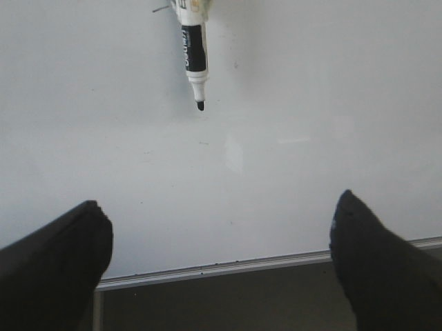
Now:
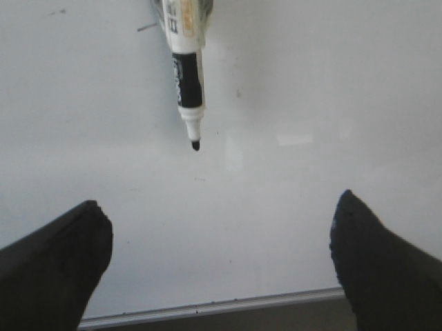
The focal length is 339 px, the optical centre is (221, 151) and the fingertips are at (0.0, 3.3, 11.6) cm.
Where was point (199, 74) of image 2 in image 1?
[203, 43]
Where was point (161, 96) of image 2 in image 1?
[170, 67]
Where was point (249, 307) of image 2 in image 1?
[249, 269]
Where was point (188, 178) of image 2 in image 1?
[193, 144]
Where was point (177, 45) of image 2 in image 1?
[186, 19]
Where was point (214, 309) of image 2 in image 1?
[217, 271]
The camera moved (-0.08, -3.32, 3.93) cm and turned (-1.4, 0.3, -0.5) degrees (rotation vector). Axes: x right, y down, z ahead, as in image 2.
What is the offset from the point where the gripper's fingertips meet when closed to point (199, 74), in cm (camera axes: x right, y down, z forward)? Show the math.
In image 1: (203, 43)
Lens distortion: small
Without the rotation = (203, 43) rotated by (1.4, -0.3, 0.5) degrees = (202, 34)
Shift in y = 34 - 74 = -40 px
Pixels from centre = 34 - 151 = -117 px
Depth = (focal length * move down - pixels from centre * move ahead) / shift = (339 * (-3.32) - (-117) * 3.93) / (-40) = (-1125.48 - (-459.81)) / (-40) = -665.67 / (-40) = 16.6 cm
Right of the camera = (x - centre x) * depth / focal length = (199 - 221) * 16.6 / 339 = -1.1 cm
Down from the camera = (y - centre y) * depth / focal length = (74 - 151) * 16.6 / 339 = -3.8 cm
From the fingertips = (right, down, depth) - fingertips = (-1.1, -3.8, 16.6) - (0.0, 3.3, 11.6) = (-1.1, -7.1, 5.0) cm
Is that point where the fingertips would close? no
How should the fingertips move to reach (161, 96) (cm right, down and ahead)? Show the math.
In image 1: (170, 67)
Lens distortion: small
Without the rotation = (170, 67) rotated by (1.4, -0.3, 0.5) degrees = (169, 58)
Shift in y = 58 - 96 = -38 px
Pixels from centre = 58 - 151 = -93 px
Depth = (focal length * move down - pixels from centre * move ahead) / shift = (339 * (-3.32) - (-93) * 3.93) / (-38) = (-1125.48 - (-365.49)) / (-38) = -759.99 / (-38) = 20.0 cm
Right of the camera = (x - centre x) * depth / focal length = (161 - 221) * 20.0 / 339 = -3.5 cm
Down from the camera = (y - centre y) * depth / focal length = (96 - 151) * 20.0 / 339 = -3.2 cm
From the fingertips = (right, down, depth) - fingertips = (-3.5, -3.2, 20.0) - (0.0, 3.3, 11.6) = (-3.5, -6.5, 8.4) cm
Is that point where the fingertips would close? no
